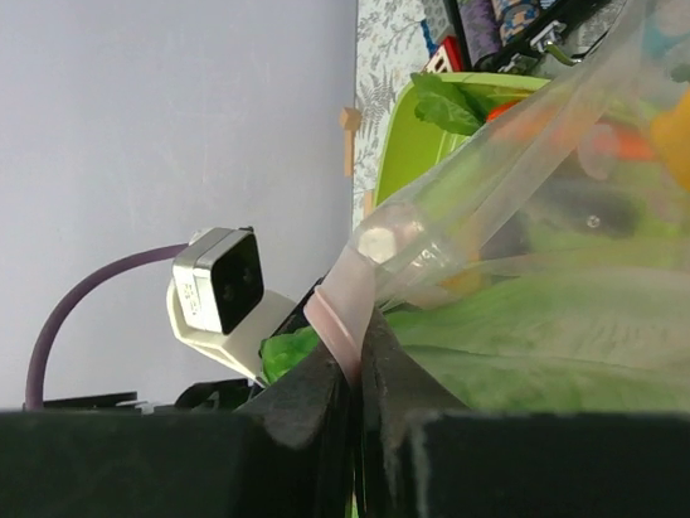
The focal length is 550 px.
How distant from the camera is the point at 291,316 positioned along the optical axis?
0.311 meters

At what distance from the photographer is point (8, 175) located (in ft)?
2.379

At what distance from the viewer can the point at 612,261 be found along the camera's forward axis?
0.701 ft

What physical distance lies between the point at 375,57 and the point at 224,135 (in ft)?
0.850

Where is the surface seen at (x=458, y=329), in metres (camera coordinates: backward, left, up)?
(-0.170, -0.036, -0.022)

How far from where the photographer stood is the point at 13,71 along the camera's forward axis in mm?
721

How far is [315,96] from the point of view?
908mm

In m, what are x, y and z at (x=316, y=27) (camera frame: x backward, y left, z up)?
(-0.903, 0.046, 0.387)

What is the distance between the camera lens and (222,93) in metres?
0.841

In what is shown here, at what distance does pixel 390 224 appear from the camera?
0.163 meters

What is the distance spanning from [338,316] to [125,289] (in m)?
0.747

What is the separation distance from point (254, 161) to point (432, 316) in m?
0.743

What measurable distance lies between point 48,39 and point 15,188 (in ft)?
0.672

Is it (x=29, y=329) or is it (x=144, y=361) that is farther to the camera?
(x=144, y=361)

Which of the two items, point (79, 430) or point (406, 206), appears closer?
point (79, 430)

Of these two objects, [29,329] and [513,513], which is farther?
[29,329]

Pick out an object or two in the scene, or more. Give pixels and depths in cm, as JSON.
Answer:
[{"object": "pale pinkish zipper", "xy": [336, 309], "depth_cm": 12.2}]

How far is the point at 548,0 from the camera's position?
456 millimetres
